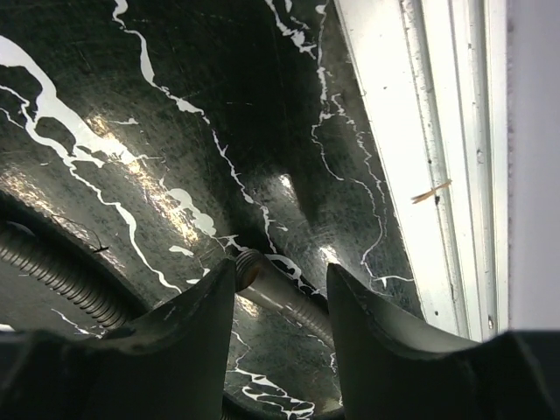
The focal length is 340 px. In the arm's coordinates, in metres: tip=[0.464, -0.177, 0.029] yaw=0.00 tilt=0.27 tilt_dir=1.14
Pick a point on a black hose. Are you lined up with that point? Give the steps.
Black hose: at (59, 271)
Where the gripper would land: (276, 237)
Gap right in the image ~ -0.095 m
Gap up in the image ~ -0.003 m
Image right, in the arm's axes = (cos(yaw), sin(yaw)) = (cos(0.00), sin(0.00)) = (1.000, 0.000)
Image up, in the arm's axes = (-sin(yaw), cos(yaw)) = (0.000, 1.000)
Move = gap right * image right + gap up * image up = -0.095 * (1.000, 0.000) + (-0.003) * (0.000, 1.000) = (-0.095, -0.003) m
New position = tip + move = (0.464, -0.177) + (-0.095, -0.003) = (0.369, -0.180) m
Distance to move = sqrt((-0.095)**2 + (-0.003)**2) = 0.095 m
Lined up (within 0.02 m)? 0.095 >= 0.02, so no
